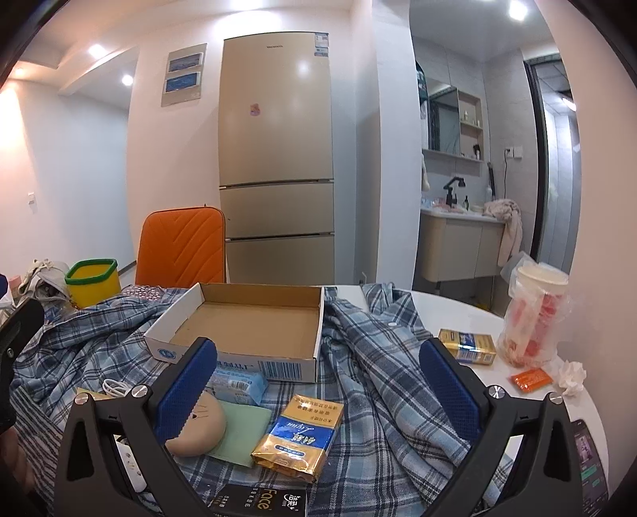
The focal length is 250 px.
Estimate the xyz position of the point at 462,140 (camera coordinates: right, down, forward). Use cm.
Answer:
(112.8, -99.6, 147.8)

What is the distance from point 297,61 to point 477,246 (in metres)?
1.474

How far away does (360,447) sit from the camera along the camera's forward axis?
0.582 ft

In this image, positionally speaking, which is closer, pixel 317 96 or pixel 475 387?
pixel 475 387

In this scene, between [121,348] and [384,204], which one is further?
[384,204]

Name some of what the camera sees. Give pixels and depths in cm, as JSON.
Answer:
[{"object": "plaid shirt", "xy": [378, 357], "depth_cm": 25.8}]

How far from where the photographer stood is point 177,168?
4.510ft

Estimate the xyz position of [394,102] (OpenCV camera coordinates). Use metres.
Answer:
(0.394, -0.860, 1.009)

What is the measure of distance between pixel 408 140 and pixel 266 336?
3.924ft

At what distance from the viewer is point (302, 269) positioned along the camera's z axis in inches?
46.08

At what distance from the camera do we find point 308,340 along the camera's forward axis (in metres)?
0.342

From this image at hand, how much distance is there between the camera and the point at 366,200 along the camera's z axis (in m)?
1.390

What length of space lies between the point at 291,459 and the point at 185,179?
171.3cm

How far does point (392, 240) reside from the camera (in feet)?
4.118

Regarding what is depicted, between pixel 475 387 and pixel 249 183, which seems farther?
pixel 249 183

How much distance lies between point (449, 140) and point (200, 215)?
1.784 meters

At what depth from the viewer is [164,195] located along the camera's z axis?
1420 mm

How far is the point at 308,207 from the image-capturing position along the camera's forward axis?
1.079m
